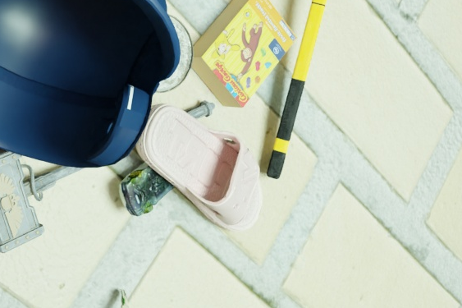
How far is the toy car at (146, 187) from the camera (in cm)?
89.3
